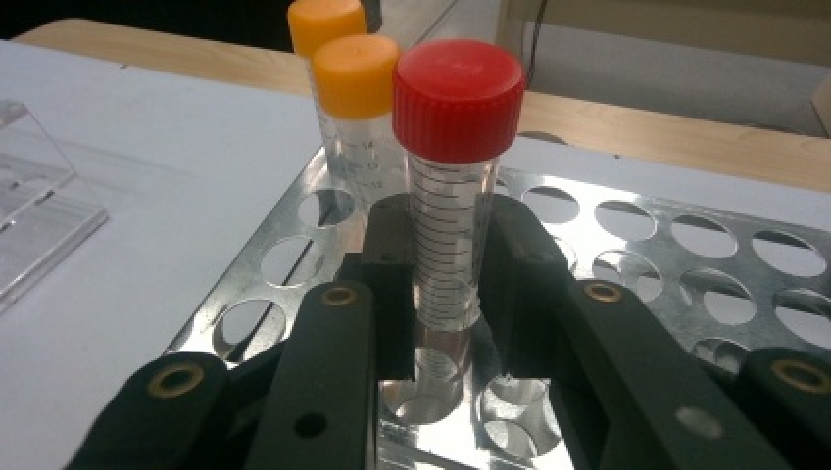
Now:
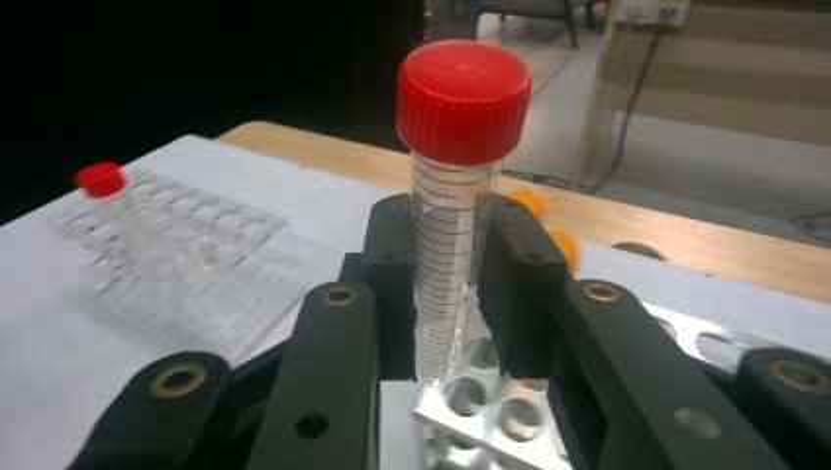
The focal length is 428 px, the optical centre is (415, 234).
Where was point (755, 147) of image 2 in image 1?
[656, 60]
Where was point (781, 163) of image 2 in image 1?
[677, 74]
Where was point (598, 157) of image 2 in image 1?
hidden
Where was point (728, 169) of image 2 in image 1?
[632, 82]
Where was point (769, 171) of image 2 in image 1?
[667, 82]
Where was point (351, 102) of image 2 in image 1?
[234, 18]
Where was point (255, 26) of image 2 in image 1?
out of view
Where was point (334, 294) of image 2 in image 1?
on the gripper
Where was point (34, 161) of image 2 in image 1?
out of view
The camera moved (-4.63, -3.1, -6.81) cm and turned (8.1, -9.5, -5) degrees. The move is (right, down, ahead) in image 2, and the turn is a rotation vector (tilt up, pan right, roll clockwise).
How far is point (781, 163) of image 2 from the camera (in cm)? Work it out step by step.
Match in image 1: (677, 74)
Lens distortion: small
With the camera's turn undone = (677, 74) rotated by (-8.1, 9.5, 5) degrees = (785, 152)
Parallax in y = 152 − 163 = -11 px
Pixels from centre = 152 − 234 = -82 px
Depth = (focal length × move down − pixels from centre × move ahead) ÷ parallax = (428 × (-3.1) − (-82) × (-6.81)) ÷ (-11) = (-1326.8 − 558.42) ÷ (-11) = -1885.22 ÷ (-11) = 171.4 cm
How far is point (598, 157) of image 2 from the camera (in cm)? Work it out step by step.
Match in image 1: hidden, so can't triangulate
Estimated depth ≈ 160.7 cm
